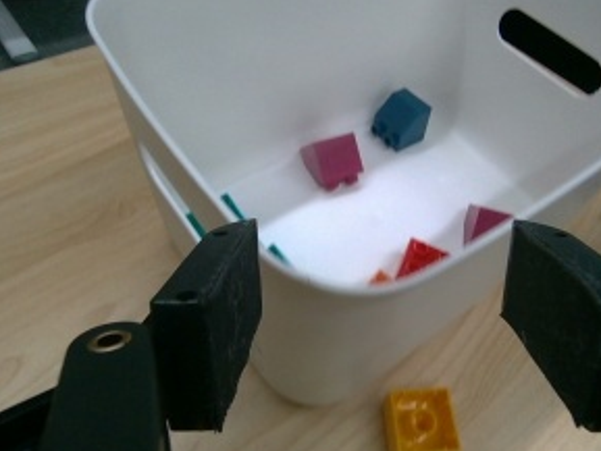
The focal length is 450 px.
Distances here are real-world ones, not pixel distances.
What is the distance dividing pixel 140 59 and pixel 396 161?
197 millimetres

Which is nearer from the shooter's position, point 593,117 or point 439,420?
point 439,420

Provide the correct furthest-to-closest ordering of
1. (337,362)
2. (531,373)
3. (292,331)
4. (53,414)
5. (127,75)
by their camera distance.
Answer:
(531,373)
(127,75)
(337,362)
(292,331)
(53,414)

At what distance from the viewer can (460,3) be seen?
309mm

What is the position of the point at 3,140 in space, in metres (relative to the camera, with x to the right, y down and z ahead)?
(-0.208, -0.060, 0.336)

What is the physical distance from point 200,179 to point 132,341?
0.229ft

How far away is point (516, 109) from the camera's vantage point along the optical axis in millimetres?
312

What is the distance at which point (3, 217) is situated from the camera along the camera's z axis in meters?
0.298

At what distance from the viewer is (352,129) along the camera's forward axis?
0.354 m

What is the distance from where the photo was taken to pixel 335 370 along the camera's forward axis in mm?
181

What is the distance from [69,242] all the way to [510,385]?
28.0cm

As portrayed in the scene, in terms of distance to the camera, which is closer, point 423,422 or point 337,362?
point 337,362

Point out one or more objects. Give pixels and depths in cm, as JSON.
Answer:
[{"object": "magenta brick", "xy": [333, 161], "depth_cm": 30.8}, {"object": "blue brick", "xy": [402, 119], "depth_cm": 33.7}]

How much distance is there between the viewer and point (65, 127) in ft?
1.139

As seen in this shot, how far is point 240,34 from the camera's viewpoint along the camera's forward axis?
247 mm

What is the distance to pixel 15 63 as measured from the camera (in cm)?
136.7

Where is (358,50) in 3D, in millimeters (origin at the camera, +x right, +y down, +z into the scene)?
(41, -120, 309)

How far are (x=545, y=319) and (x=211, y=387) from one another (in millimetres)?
62
